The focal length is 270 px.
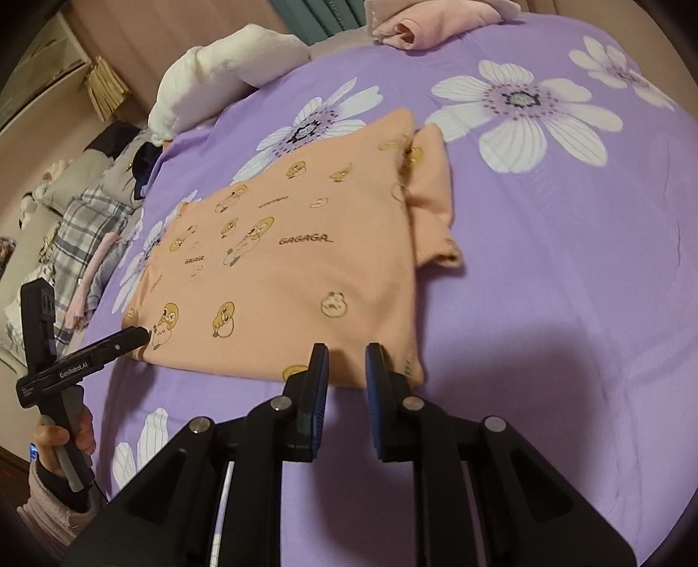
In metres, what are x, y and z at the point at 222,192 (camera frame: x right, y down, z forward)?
(-0.172, -0.125, 0.319)

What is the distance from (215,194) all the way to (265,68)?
1.018 feet

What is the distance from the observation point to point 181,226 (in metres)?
0.32

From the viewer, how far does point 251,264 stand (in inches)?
6.42

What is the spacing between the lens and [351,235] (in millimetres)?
140

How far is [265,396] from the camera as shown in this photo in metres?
0.13

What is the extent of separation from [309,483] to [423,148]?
21.1cm

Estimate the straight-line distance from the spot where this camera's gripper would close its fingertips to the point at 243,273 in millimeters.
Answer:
89

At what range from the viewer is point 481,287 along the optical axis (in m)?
0.12

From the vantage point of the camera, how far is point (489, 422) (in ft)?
0.21

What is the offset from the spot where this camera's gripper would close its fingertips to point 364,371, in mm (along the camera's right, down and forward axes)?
(5, 2, -17)

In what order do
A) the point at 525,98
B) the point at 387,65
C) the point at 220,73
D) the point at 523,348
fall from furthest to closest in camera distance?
the point at 220,73
the point at 387,65
the point at 525,98
the point at 523,348

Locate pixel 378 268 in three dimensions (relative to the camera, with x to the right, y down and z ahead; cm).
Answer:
(1.3, -0.7, 12.3)

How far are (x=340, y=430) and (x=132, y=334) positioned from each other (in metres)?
0.21

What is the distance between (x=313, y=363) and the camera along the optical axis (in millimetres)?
97

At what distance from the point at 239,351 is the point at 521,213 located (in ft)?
0.59

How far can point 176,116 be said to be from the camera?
446 mm

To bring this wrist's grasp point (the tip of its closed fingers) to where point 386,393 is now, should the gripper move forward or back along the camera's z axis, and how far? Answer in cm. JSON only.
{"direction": "back", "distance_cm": 4.9}

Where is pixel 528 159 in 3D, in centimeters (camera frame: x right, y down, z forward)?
(12.9, -9.0, 14.5)

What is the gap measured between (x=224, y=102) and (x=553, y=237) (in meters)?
0.67

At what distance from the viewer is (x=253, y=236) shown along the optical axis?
189 millimetres

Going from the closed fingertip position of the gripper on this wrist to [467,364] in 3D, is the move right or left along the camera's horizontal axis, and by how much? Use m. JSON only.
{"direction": "right", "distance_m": 0.049}

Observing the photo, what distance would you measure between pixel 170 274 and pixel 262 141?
11.57 inches

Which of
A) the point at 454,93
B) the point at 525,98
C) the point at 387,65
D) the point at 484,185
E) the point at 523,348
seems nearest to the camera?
the point at 523,348

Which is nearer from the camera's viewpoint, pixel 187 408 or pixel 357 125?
pixel 187 408

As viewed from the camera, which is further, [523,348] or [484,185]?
[484,185]
